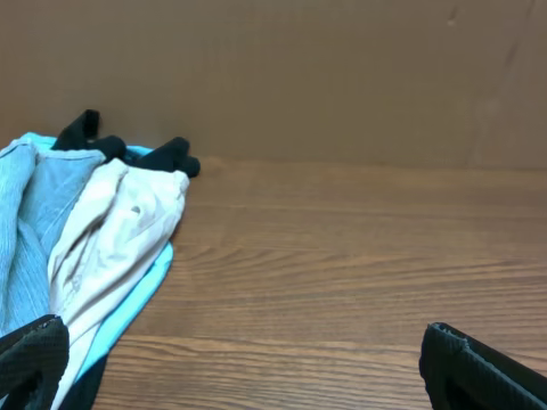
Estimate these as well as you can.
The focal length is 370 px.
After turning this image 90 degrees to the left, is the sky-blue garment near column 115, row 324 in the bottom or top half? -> Bottom.
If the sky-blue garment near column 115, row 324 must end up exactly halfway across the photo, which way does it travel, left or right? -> Right.
